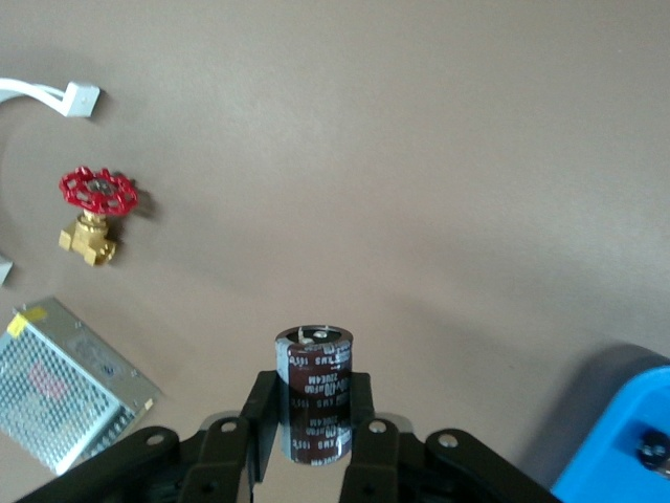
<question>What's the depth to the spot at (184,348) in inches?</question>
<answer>About 13.9 inches.</answer>
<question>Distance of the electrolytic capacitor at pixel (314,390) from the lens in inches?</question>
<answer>The camera is 5.7 inches from the electrolytic capacitor at pixel (314,390).</answer>
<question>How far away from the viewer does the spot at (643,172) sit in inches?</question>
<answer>Roughly 11.2 inches.</answer>
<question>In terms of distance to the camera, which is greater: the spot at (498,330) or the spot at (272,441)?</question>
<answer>The spot at (498,330), by depth.</answer>
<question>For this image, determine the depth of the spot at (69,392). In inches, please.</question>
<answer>It's about 13.0 inches away.</answer>
